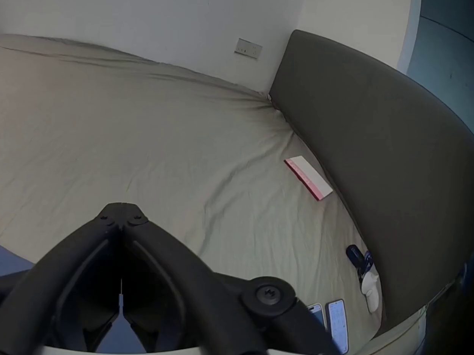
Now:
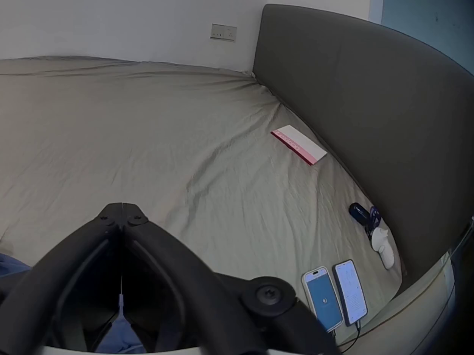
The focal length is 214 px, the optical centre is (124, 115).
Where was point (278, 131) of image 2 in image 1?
[290, 160]
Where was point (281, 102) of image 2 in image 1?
[294, 130]
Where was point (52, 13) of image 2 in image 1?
out of view
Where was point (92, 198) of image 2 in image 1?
[104, 205]
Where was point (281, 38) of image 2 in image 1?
[305, 67]
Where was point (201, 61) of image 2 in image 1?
[220, 73]
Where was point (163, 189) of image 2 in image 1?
[179, 205]
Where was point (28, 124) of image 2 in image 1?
[38, 109]
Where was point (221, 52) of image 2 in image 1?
[242, 68]
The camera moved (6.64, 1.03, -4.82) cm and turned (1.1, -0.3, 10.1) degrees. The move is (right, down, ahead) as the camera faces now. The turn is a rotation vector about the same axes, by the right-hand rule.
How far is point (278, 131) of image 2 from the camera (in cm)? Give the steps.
Same point in image 1: (290, 160)
Lens distortion: too large to triangulate
Estimated depth ~ 69.2 cm
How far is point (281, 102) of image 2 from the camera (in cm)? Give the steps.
Same point in image 1: (294, 130)
Lens distortion: too large to triangulate
Estimated depth ~ 93.2 cm
